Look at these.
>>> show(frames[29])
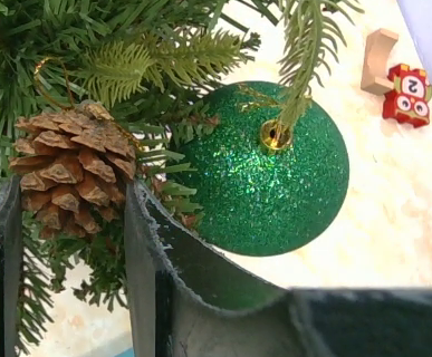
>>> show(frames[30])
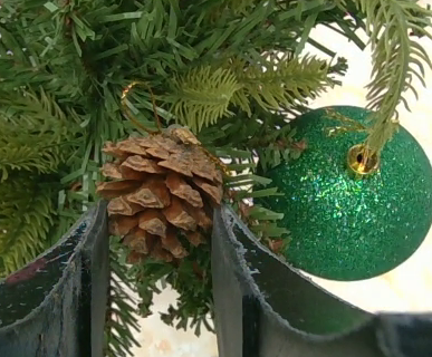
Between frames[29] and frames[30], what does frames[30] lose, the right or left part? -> Right
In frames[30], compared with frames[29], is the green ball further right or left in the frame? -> Right
